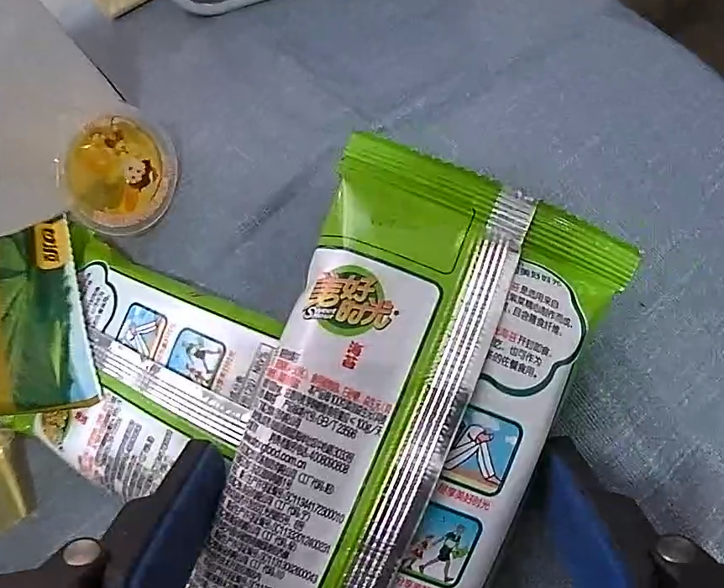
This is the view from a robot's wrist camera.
Q: Estimate the true distance between the surface at (615, 154) and the surface at (663, 428). [centimeters] Roughly is fine. Don't use digits.
A: Nine centimetres
Q: For the log: distance between the surface at (235, 397) and the surface at (419, 442), in centimeters? Roughly is fine. Don't use digits.
A: Five centimetres
Q: Work out whether the surface at (235, 397) or the surface at (460, 439) is the more distant one.
A: The surface at (235, 397)
Q: Estimate the real-world distance between the surface at (601, 396) and the surface at (301, 411). [centimeters] Roughly is fine. Don't use digits.
A: Eight centimetres
